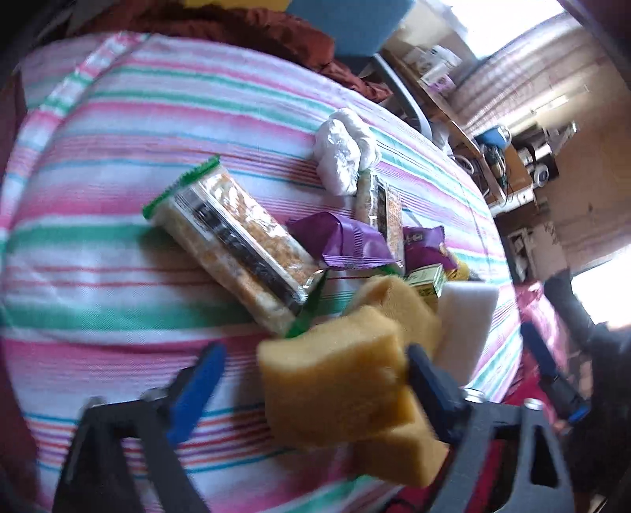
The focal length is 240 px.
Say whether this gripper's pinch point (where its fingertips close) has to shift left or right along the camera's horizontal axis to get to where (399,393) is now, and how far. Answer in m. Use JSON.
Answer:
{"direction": "right", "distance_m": 0.040}

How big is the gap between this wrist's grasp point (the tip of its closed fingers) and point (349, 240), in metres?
0.064

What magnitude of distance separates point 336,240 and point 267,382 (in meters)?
0.090

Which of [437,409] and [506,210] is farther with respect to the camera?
[506,210]

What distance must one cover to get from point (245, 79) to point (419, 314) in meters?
0.296

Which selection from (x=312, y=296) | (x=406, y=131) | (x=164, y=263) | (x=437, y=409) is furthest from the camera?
(x=406, y=131)

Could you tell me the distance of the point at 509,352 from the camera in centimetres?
38.5

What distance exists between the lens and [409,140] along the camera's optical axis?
368mm

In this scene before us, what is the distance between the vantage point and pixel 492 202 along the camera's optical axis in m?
1.561

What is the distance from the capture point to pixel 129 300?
0.333 feet

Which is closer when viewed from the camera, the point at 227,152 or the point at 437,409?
the point at 437,409

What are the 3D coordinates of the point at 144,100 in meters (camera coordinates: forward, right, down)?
(0.129, -0.148, -0.153)

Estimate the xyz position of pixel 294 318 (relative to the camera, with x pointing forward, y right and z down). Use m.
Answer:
(0.137, -0.011, 0.024)

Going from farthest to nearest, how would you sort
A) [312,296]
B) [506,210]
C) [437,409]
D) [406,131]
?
[506,210] > [406,131] > [312,296] > [437,409]

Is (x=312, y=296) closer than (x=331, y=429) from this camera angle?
No

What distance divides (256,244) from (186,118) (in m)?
0.136

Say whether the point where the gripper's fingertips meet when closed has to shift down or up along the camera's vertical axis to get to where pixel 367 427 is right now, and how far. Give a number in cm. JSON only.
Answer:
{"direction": "down", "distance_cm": 3.9}

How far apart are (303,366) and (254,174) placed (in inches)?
5.62

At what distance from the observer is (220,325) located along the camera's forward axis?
0.127 meters

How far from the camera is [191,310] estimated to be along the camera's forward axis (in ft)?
0.395

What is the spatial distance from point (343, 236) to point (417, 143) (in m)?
0.381

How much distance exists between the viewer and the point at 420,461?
102mm

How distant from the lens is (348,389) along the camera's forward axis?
0.325 feet

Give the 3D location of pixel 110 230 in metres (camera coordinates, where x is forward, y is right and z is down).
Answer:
(0.103, -0.119, -0.027)

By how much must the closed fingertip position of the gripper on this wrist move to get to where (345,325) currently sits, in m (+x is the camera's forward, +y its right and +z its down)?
(-0.011, 0.016, -0.010)

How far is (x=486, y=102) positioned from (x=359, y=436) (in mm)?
1573

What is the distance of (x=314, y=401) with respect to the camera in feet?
0.330
